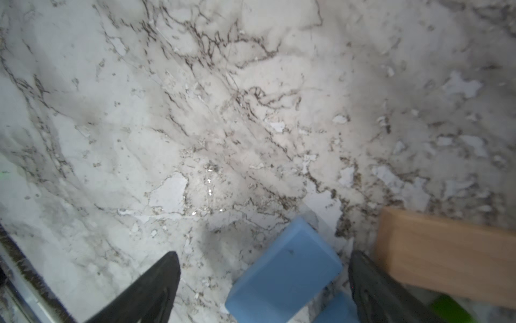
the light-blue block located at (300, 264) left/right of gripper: right
